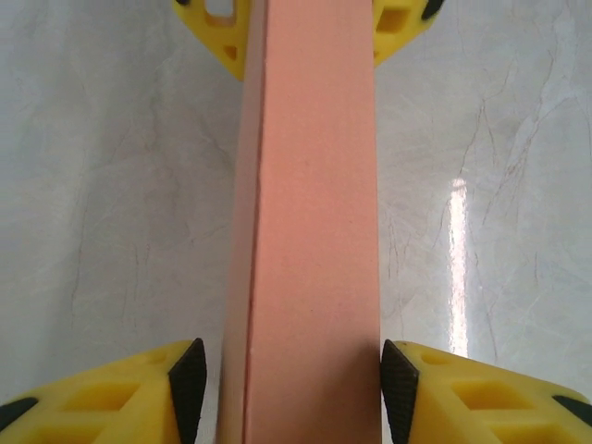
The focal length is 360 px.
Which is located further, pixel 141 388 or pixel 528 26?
pixel 528 26

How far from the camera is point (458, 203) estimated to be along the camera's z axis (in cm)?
21.3

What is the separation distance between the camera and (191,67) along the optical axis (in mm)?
227

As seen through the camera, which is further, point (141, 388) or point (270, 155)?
point (270, 155)

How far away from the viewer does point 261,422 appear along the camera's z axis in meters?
0.078

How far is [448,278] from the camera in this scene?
20.1 centimetres

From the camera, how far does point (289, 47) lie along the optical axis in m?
0.103

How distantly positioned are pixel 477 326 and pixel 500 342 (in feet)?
0.048

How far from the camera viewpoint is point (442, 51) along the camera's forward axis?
0.240 metres

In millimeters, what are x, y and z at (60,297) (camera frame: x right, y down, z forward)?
(-120, 39, 188)

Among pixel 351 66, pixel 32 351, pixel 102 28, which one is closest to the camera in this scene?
pixel 351 66

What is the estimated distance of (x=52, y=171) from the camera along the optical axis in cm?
20.5

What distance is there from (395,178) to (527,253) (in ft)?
0.285

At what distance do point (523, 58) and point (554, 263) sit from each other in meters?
0.139

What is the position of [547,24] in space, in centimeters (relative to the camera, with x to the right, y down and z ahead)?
(17.9, -13.8, 25.1)

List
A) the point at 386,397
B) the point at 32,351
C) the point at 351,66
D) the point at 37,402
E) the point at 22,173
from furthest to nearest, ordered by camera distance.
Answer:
the point at 22,173 > the point at 32,351 > the point at 351,66 > the point at 386,397 > the point at 37,402

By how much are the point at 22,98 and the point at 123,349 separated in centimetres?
16.1

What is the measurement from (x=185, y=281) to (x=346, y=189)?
126 millimetres

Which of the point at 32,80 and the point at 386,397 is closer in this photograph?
the point at 386,397

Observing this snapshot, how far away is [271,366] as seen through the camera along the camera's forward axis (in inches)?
3.16

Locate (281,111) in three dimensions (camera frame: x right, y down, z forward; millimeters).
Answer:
(-2, -30, 98)

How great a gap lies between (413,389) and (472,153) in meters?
0.192

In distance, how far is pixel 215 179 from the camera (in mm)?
208
